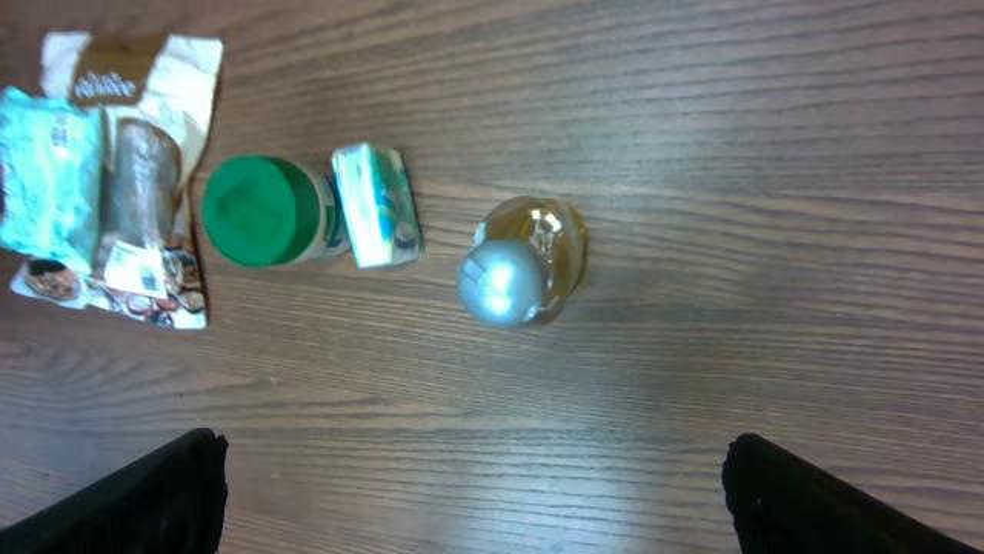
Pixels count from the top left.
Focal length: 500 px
<question>how far forward must the claw go to be level with the teal packet @ [49, 131]
Use m. Roughly is fine.</question>
<answer>0.30 m</answer>
<question>to reach the PanTree pouch @ [145, 77] the gripper should move how much each direction in its frame
Use m. Roughly is fine.</question>
<answer>0.25 m left / 0.05 m up / 0.32 m forward</answer>
<question>What lateral correction lines the TCP up with the teal packet @ [49, 131]? Use m. Roughly is fine.</question>
<answer>0.32 m left</answer>
